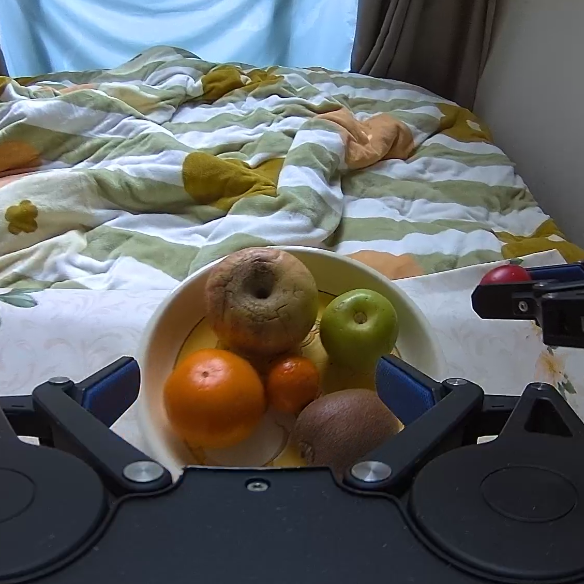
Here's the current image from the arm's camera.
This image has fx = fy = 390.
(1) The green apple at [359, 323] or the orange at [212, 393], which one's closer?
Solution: the orange
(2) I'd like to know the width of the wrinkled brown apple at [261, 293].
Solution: 6.8 centimeters
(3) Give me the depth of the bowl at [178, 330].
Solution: 26.1 centimeters
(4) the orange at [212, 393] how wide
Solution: 5.6 centimeters
